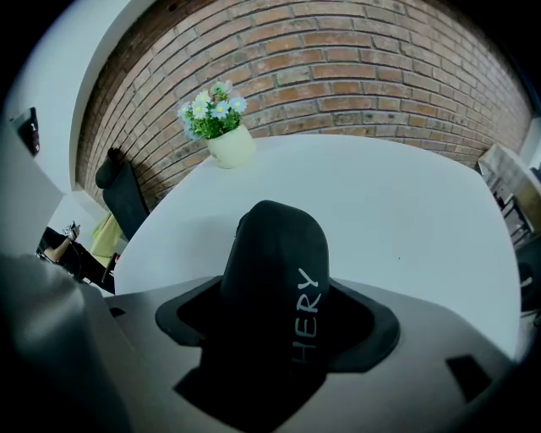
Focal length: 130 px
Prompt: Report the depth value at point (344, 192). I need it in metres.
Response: Maybe 0.152 m.

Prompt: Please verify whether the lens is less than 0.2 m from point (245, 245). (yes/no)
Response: Yes.

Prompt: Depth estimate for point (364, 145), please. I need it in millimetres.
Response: The depth is 204 mm.

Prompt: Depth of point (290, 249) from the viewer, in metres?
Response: Somewhere near 0.088 m.

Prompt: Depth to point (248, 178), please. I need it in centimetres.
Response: Looks like 23.7 cm.

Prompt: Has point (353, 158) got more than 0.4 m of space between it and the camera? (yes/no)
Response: No.

